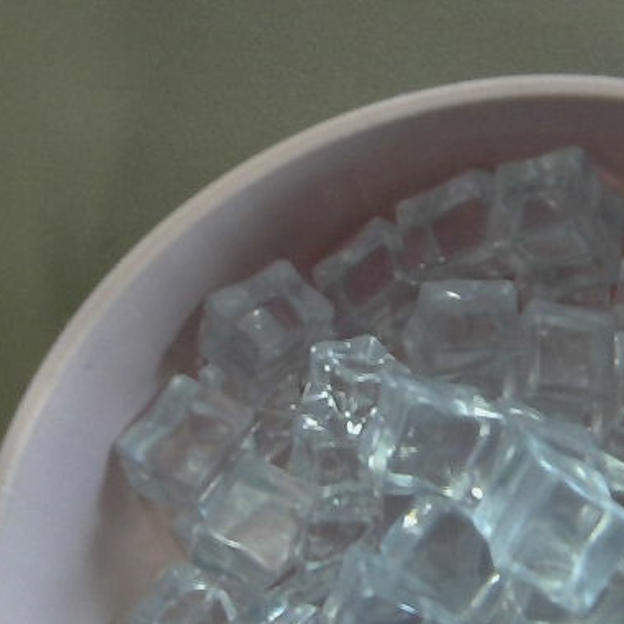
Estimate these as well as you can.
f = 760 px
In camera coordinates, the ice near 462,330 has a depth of 0.174m.
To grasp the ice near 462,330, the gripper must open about 0.026m.
